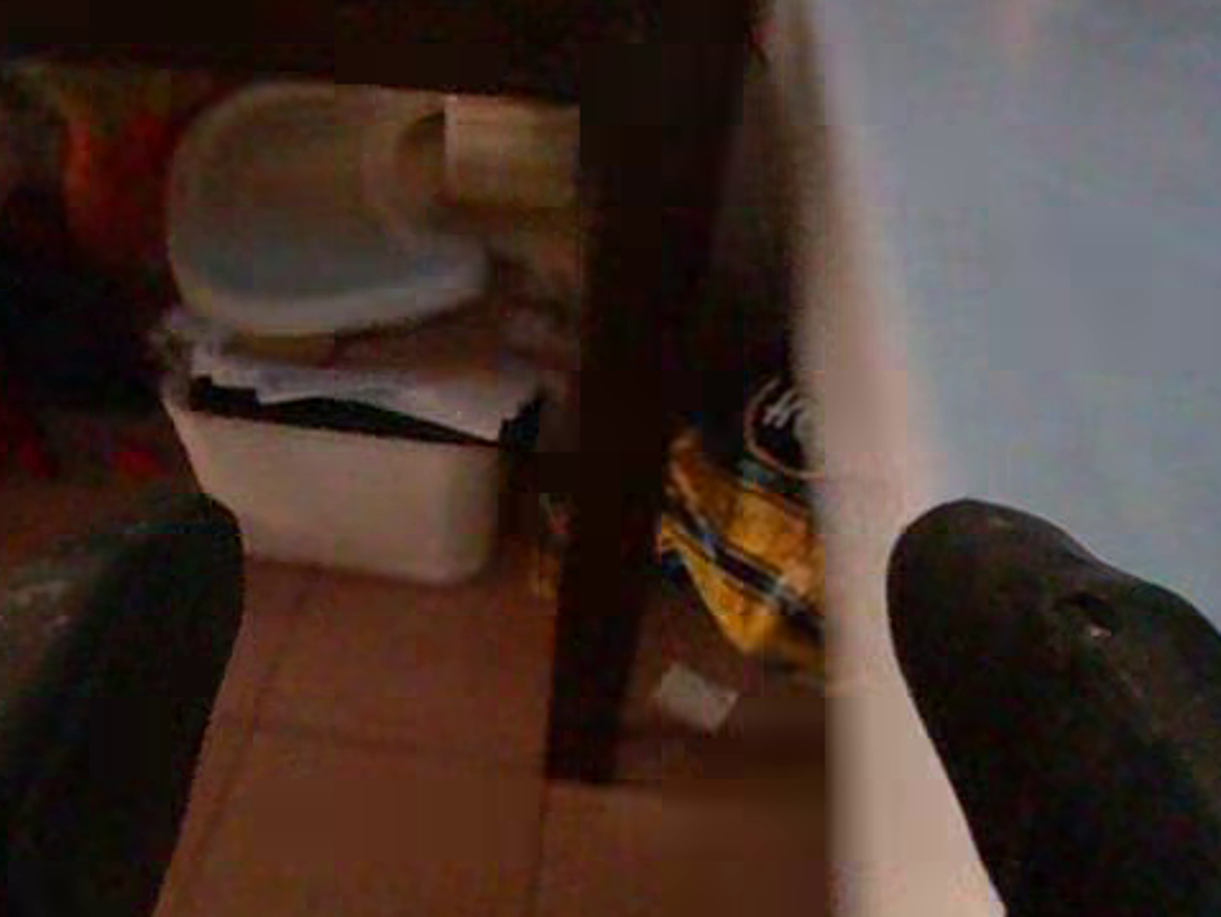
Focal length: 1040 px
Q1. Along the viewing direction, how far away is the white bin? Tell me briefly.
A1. The depth of the white bin is 928 mm.

